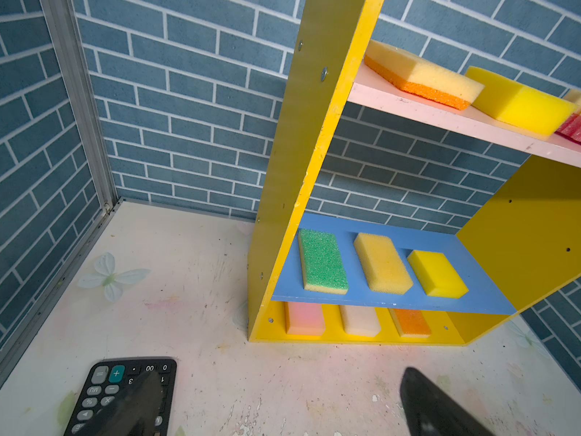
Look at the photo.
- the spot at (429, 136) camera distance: 61.1 centimeters
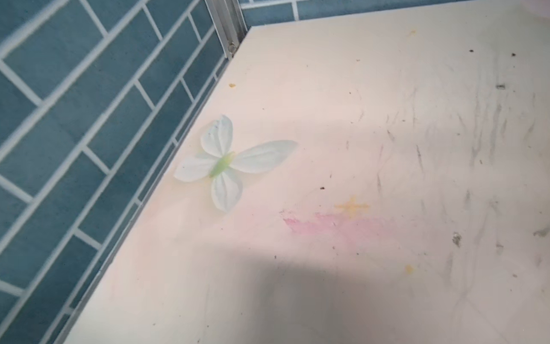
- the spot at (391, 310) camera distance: 16.3 centimeters
